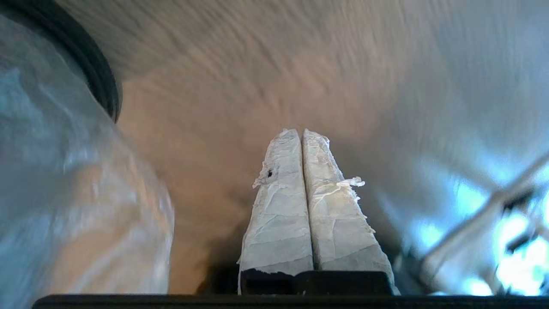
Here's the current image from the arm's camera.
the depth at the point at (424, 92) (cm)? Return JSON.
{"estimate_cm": 51.4}

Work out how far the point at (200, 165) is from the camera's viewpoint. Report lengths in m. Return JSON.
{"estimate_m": 0.440}

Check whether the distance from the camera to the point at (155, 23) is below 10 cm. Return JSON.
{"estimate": false}

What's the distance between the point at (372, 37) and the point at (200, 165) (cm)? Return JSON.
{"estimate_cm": 32.7}

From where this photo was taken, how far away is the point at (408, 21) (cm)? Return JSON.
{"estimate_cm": 41.4}

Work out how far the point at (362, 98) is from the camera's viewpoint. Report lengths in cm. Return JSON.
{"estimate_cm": 47.3}

